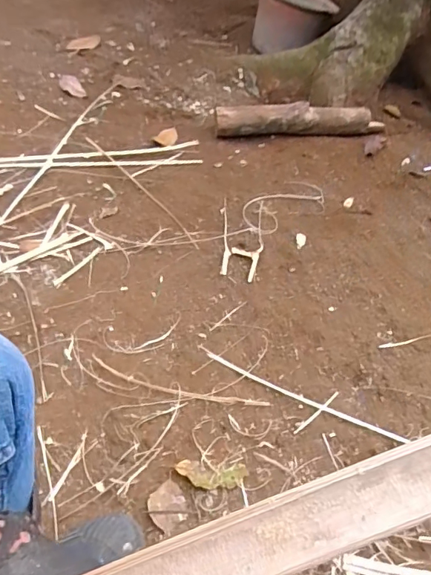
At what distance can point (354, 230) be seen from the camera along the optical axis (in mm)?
1045

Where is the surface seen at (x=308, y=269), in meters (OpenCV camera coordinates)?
(0.188, -0.036, 0.953)

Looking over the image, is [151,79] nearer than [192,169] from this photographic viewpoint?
No

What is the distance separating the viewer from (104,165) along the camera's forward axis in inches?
44.56

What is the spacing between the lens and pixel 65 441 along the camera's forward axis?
69.0cm

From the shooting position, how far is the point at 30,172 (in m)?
1.086

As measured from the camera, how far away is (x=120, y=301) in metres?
0.862

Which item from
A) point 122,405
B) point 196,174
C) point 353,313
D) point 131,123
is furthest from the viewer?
point 131,123

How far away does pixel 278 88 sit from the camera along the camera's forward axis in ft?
4.741

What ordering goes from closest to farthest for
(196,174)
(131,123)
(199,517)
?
(199,517) < (196,174) < (131,123)

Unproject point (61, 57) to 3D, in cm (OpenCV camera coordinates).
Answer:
(-45.4, -67.5, 144.6)

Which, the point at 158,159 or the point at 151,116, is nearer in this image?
the point at 158,159

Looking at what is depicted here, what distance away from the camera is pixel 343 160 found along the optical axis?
48.98 inches

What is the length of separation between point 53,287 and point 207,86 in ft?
2.736

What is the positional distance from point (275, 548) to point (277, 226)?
872 mm

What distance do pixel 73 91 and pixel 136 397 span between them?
38.51 inches

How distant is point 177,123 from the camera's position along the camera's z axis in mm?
1294

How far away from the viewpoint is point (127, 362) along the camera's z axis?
2.542ft

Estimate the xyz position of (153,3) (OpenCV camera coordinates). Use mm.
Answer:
(-210, -957, 1666)

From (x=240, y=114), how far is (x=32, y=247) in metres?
0.623

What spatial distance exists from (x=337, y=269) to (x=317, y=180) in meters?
0.320

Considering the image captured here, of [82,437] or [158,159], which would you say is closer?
[82,437]

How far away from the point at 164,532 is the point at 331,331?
44.0 centimetres
